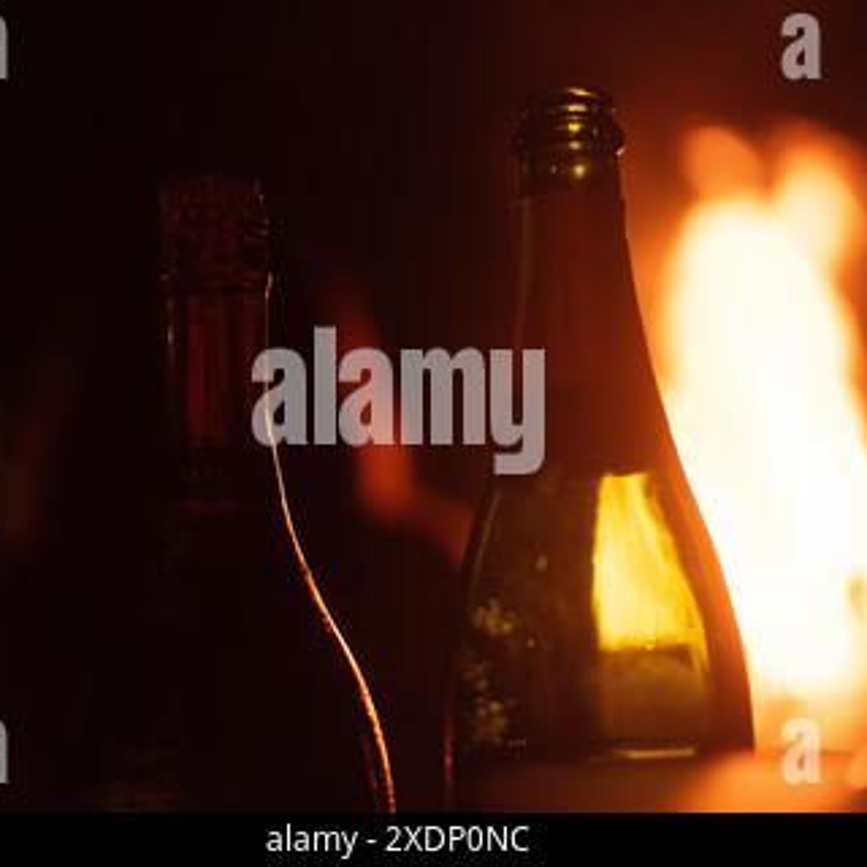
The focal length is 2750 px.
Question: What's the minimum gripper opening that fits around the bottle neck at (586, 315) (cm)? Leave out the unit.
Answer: 3.5

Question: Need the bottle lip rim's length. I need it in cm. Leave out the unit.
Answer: 2.7

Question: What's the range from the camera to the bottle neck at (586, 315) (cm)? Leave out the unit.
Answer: 79.5

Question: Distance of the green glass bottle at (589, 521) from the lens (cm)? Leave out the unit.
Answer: 80.6

